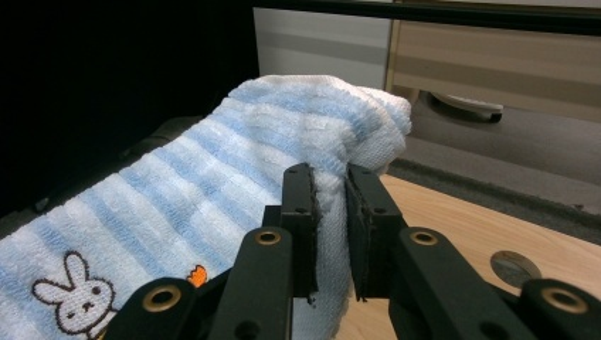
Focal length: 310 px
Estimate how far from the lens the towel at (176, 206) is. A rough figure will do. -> 12 cm
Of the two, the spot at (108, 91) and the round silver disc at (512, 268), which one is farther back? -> the spot at (108, 91)
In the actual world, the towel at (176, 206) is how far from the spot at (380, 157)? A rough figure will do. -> 8 cm
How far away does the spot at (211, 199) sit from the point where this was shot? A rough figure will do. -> 12 cm
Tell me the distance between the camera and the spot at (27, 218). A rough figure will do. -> 120 cm
